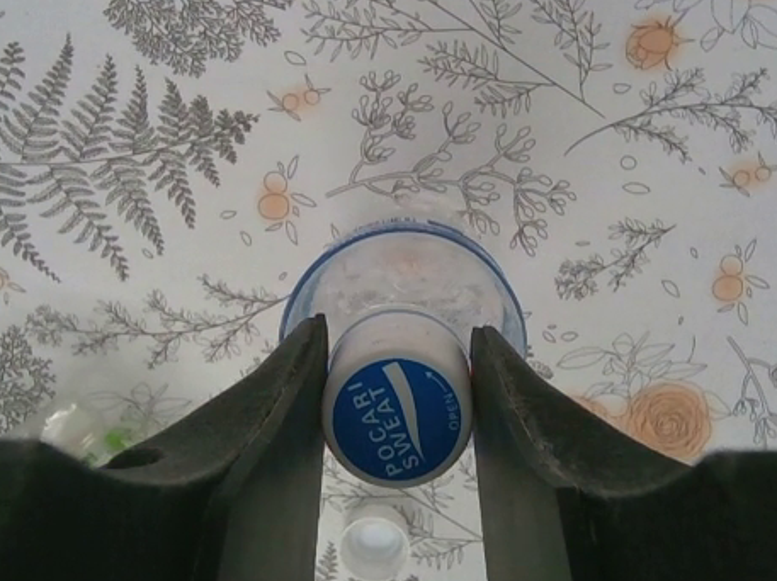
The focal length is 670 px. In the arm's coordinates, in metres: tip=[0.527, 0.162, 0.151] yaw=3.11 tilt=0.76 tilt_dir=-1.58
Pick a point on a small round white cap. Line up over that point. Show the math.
Small round white cap: pixel (374, 539)
Going straight down, the gripper lands at: (401, 336)
Error right in the image: about -0.016 m
Error up in the image: about -0.127 m
Image right, in the arm's axes = (cos(yaw), sin(yaw)) = (cos(3.11), sin(3.11)) = (-1.000, 0.032)
Image up, in the arm's axes = (-sin(yaw), cos(yaw)) = (-0.032, -1.000)
Move = error right * image right + error up * image up = -0.016 * (-1.000, 0.032) + (-0.127) * (-0.032, -1.000) = (0.020, 0.126) m
Target = tip + move = (0.527, 0.162) + (0.020, 0.126) = (0.547, 0.288) m
Length of the move = sqrt(0.020^2 + 0.126^2) = 0.128 m
Lined up to begin with (within 0.02 m)? 0.128 >= 0.02, so no
